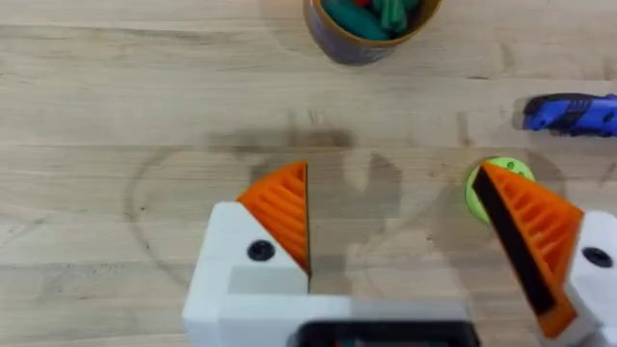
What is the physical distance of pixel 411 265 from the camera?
442mm

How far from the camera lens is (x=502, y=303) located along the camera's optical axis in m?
0.455

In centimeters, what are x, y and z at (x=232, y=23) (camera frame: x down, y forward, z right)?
(-18.8, 43.0, -8.9)

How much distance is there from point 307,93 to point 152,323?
0.327 m

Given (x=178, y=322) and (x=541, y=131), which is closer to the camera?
(x=178, y=322)

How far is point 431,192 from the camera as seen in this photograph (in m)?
0.449

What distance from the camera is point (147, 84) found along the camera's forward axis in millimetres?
415

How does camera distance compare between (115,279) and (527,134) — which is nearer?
(115,279)

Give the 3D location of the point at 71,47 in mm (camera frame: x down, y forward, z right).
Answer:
(-150, 407, -271)

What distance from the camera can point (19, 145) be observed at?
1.301 ft

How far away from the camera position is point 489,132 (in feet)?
1.518

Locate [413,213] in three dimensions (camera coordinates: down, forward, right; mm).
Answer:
(46, 445, 136)

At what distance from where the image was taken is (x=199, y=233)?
0.414 m

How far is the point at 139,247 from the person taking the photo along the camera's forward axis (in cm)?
40.5

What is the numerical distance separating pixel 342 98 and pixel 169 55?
216 millimetres

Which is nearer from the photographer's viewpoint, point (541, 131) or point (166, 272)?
point (166, 272)

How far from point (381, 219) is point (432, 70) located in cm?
20.5

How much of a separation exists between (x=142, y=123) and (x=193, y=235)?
144 millimetres

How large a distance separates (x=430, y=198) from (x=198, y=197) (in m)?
0.289

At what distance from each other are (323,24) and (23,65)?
343 mm

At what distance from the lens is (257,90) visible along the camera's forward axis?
43.0 cm
